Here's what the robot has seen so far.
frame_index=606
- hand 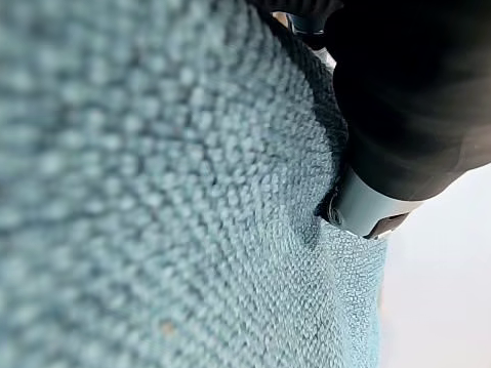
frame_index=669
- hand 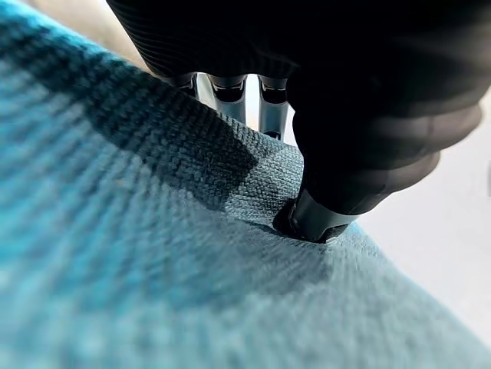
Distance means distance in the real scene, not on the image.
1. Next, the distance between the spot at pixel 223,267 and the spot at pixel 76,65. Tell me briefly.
Estimated: 7 centimetres.
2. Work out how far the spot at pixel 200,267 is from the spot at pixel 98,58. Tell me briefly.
Around 7 centimetres.
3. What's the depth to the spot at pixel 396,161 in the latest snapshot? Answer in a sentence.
Its depth is about 6 centimetres.
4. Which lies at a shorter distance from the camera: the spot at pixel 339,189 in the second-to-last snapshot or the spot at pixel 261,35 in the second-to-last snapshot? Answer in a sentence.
The spot at pixel 261,35 in the second-to-last snapshot is nearer the lens.
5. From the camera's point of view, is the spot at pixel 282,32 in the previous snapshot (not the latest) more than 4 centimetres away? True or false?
true
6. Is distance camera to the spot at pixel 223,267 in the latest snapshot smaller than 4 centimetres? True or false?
false
